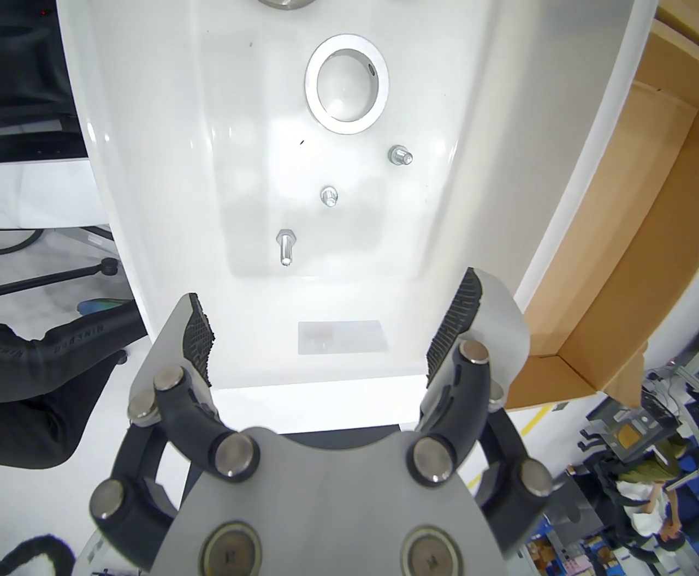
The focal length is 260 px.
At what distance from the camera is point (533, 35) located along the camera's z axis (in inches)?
5.94

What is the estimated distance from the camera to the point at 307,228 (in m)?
0.205

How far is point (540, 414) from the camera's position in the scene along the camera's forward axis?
80.25 inches

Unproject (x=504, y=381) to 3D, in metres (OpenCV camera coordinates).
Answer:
(0.054, 0.032, 0.080)

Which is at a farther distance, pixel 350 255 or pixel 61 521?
pixel 61 521

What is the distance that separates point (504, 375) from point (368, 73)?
17.6cm

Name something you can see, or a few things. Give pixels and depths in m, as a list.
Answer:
- white tray [137,162]: 0.167 m

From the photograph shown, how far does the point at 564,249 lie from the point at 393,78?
23.5 centimetres

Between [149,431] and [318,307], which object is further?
[318,307]

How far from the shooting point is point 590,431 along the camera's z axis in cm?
234.8

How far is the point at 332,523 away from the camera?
1.89 inches

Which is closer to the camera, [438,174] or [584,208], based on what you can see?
[438,174]

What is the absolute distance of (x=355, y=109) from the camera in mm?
165

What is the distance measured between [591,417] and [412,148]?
331.6 centimetres

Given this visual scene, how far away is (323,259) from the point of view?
0.222 meters

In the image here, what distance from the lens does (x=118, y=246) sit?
19.4 centimetres

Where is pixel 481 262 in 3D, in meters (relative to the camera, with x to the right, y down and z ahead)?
(0.125, -0.014, 0.217)

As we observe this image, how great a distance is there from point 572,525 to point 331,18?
5.011 meters
